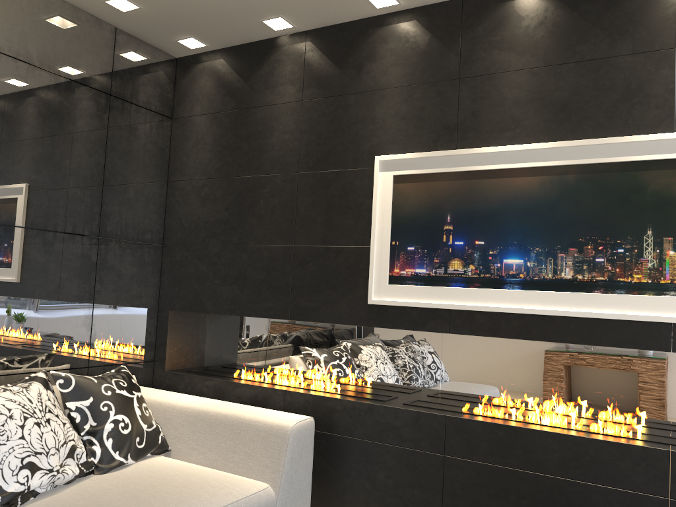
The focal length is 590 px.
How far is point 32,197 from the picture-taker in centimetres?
316

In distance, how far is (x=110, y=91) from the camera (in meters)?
3.59

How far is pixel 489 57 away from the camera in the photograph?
9.66ft

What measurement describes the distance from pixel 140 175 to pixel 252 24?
1.19 meters

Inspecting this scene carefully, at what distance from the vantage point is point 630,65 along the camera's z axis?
2.62m

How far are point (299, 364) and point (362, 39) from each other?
1.94 m

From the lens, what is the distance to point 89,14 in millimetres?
3451

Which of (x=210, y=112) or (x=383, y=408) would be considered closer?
(x=383, y=408)

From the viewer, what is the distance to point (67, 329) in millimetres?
3350

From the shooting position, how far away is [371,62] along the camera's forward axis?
3.28 meters

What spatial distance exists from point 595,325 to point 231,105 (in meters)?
2.52

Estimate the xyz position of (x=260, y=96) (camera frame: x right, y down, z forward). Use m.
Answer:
(-0.48, -0.98, 3.66)

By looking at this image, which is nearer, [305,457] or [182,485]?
[182,485]

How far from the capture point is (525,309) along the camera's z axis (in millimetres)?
2726

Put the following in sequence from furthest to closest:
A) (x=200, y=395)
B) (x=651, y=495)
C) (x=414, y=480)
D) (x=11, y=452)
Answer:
(x=200, y=395) → (x=414, y=480) → (x=651, y=495) → (x=11, y=452)

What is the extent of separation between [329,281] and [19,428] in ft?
5.40

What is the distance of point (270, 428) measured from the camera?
2928 millimetres

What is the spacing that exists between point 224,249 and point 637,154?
2.36 m

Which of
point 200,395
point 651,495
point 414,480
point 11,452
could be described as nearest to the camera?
point 11,452

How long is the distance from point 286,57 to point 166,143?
1.05 metres

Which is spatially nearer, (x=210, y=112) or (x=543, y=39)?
(x=543, y=39)

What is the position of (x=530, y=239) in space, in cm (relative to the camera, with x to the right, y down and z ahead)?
(91, -7, 276)

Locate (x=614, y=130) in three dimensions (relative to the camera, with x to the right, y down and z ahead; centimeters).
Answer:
(124, -55, 263)
